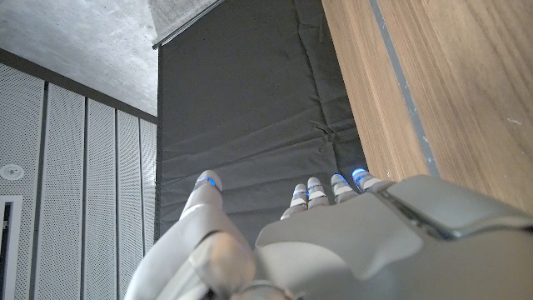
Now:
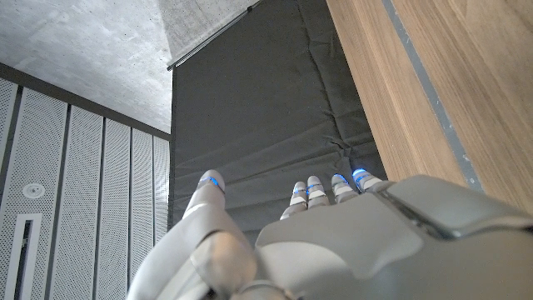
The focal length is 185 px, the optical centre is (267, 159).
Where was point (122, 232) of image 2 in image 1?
[109, 216]
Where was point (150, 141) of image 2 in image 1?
[136, 123]
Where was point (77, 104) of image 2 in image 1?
[55, 82]
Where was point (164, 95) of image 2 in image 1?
[150, 75]
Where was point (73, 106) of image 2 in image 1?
[51, 83]
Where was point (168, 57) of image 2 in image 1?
[153, 34]
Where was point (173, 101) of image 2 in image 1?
[159, 82]
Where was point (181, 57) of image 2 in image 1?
[168, 36]
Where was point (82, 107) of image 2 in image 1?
[60, 85]
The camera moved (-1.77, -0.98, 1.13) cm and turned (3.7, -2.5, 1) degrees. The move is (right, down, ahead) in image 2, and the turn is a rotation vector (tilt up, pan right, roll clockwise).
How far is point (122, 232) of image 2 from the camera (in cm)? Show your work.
Same point in image 1: (109, 216)
Lens distortion: small, but non-square pixels can throw off triangulation
Estimated depth ≈ 132.6 cm
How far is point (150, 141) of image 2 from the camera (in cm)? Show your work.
Same point in image 1: (136, 123)
Lens distortion: small
With the camera's turn undone = (136, 123) rotated by (-3.7, 2.5, -1) degrees = (148, 138)
Shift in y = 138 − 141 = -3 px, too small to triangulate
Estimated depth ≈ 169.1 cm
